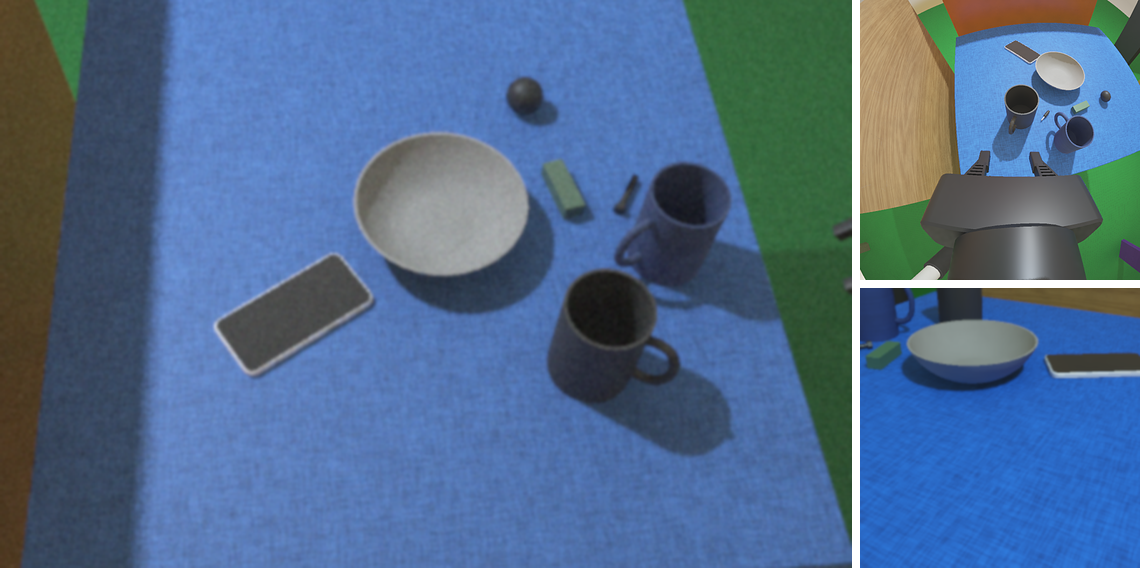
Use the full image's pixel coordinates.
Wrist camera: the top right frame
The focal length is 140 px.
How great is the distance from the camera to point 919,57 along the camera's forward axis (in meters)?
0.43

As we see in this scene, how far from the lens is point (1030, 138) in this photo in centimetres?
40.4

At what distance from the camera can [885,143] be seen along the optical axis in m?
0.25

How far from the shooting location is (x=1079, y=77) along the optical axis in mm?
400

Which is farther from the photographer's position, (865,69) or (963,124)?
(963,124)

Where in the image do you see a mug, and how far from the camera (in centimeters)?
(1021, 104), 42.5 centimeters

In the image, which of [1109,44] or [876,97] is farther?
[1109,44]

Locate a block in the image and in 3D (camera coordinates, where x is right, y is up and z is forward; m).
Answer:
(1080,107), at (0.258, 0.104, 0.386)

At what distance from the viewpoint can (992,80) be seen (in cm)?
46.5

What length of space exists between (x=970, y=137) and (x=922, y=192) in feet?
0.77

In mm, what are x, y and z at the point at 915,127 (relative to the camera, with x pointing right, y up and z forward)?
(-275, 40, 389)

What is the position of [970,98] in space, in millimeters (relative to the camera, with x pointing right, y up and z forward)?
(-103, 143, 458)

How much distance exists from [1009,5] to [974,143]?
0.75 m

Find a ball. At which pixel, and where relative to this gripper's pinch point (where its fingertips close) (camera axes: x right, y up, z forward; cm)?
(1105,96), offset (35.8, 16.9, 22.0)

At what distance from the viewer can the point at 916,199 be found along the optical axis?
32.2cm

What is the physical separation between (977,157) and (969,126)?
0.11m

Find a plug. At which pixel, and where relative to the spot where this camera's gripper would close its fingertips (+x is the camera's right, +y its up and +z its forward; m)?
(1046, 114), offset (0.130, 0.093, 0.257)

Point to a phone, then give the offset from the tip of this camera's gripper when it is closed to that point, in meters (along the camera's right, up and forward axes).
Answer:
(1023, 52), offset (0.083, 0.370, 0.326)

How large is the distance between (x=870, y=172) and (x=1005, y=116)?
398 millimetres

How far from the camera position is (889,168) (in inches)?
9.96

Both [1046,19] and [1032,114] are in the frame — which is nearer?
[1032,114]

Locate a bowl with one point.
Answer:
[1060,70]

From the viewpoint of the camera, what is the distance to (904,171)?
0.996 feet
